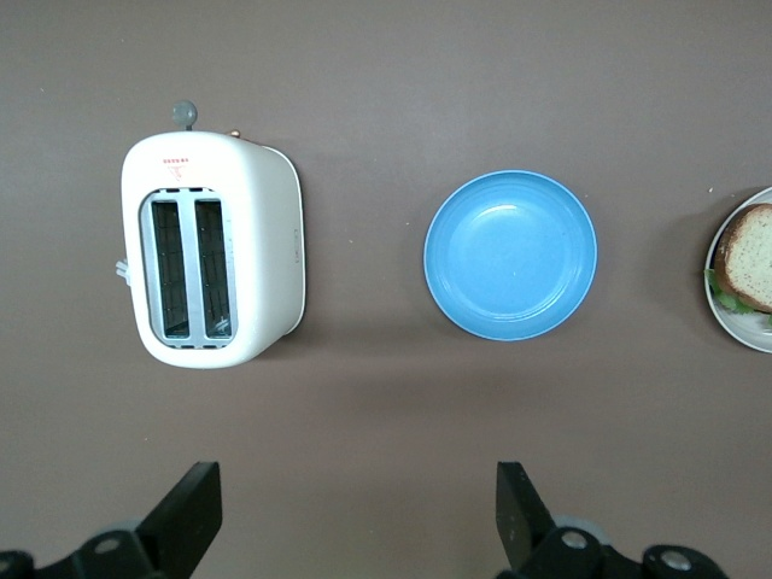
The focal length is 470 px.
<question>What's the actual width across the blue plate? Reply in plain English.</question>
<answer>Width-wise, the blue plate comes in at 0.20 meters.</answer>
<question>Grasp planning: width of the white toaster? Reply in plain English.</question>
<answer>The width across the white toaster works out to 0.18 meters.</answer>
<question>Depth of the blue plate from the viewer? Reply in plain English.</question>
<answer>Relative to the camera, the blue plate sits at a depth of 0.56 meters.</answer>
